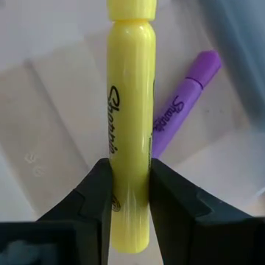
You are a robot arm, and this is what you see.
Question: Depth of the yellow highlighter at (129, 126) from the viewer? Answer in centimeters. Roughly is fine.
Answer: It's roughly 10 centimeters from the lens.

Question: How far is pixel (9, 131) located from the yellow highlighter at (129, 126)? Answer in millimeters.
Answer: About 91 millimeters, straight-line.

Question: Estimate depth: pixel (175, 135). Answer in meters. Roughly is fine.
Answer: That's 0.18 meters.

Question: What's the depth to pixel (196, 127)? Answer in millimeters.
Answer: I'd say 185 millimeters.

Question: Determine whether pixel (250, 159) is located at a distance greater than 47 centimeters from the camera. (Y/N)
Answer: N

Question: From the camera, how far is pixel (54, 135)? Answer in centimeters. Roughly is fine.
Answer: It's 15 centimeters away.

